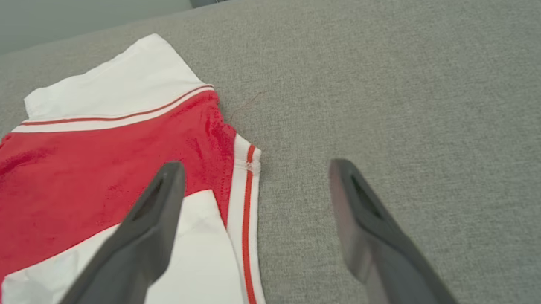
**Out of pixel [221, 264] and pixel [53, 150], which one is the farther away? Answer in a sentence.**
Looking at pixel [221, 264] and pixel [53, 150], the one further back is pixel [53, 150].

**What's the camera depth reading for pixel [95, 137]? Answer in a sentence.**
The distance from the camera to pixel [95, 137] is 252 mm.

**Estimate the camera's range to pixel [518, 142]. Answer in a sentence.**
Relative to the camera, pixel [518, 142] sits at a depth of 210 mm.

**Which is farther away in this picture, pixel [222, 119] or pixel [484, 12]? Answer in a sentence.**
Comparing pixel [484, 12] and pixel [222, 119], the more distant object is pixel [484, 12].

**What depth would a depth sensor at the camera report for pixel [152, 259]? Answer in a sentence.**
The image puts pixel [152, 259] at a depth of 83 mm.

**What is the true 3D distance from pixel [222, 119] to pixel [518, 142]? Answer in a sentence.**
distance from pixel [222, 119] to pixel [518, 142] is roughly 170 mm

